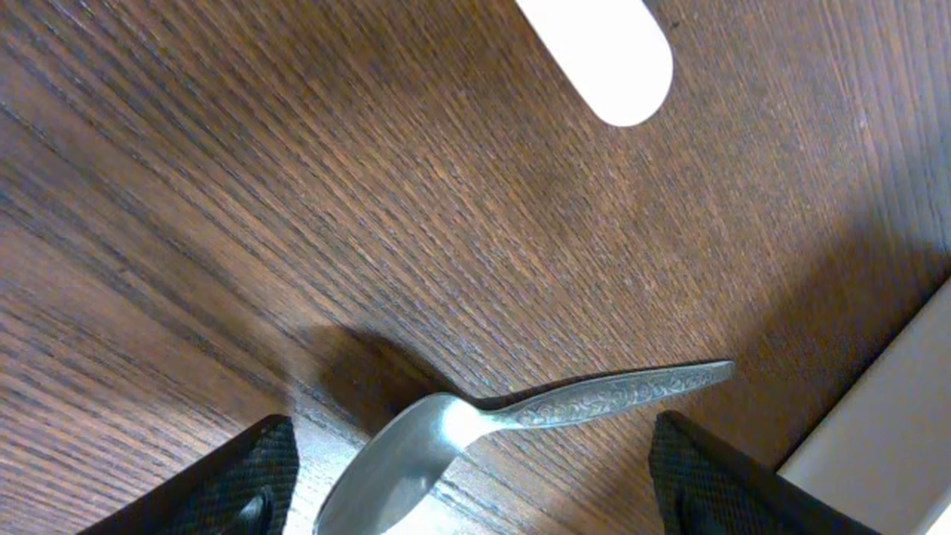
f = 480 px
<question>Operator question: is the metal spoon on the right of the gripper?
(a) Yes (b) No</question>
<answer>b</answer>
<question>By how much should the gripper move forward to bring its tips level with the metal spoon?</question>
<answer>0.9 centimeters</answer>
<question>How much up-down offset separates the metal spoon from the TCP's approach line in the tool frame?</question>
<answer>Down by 1.7 centimeters</answer>
